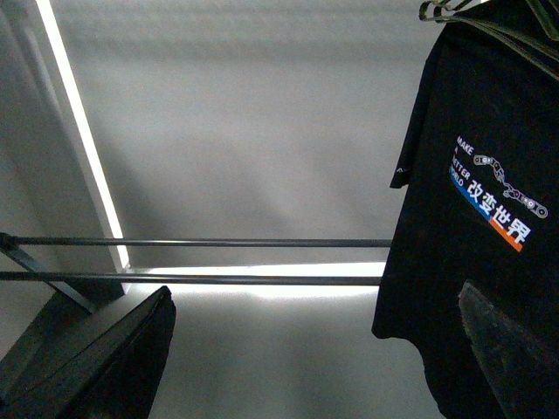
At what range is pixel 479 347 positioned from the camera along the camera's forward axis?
90mm

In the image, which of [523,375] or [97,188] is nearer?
[523,375]

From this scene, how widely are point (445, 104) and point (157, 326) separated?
643 millimetres

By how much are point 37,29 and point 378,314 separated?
143.6 centimetres

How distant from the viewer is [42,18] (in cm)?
116.6

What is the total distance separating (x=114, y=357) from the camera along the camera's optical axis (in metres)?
0.071

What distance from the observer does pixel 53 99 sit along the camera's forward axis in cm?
130.2

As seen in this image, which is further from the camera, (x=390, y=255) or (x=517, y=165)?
(x=390, y=255)

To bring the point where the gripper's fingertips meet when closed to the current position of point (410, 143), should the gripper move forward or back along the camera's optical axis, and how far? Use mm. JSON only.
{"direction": "forward", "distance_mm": 597}

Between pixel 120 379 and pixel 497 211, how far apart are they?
1.838 ft

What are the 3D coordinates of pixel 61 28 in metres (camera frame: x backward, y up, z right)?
(-1.261, 0.679, -0.799)

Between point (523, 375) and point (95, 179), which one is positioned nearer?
point (523, 375)

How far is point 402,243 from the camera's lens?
762 mm

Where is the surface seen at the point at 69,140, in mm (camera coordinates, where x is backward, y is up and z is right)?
(-1390, 293, -848)

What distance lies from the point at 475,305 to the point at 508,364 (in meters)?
0.016

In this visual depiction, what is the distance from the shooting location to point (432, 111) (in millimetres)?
623

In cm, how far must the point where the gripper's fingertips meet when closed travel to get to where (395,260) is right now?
74.5

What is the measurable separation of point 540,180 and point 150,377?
500mm

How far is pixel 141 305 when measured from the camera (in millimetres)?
89

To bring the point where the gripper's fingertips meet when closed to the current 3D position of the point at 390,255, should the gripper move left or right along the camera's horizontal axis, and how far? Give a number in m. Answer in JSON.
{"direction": "right", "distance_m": 0.248}

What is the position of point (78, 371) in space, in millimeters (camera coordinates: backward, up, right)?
(-68, -31, -40)

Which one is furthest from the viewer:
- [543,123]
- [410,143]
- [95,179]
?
[95,179]

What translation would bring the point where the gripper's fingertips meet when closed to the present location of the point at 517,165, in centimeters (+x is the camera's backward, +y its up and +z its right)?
(-36.7, 8.8, 31.5)

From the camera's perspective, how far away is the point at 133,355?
3.02 inches

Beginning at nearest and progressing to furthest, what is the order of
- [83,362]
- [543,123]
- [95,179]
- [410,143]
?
[83,362]
[543,123]
[410,143]
[95,179]

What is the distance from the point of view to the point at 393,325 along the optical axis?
88.4cm

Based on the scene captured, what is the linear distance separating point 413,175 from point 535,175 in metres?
0.264
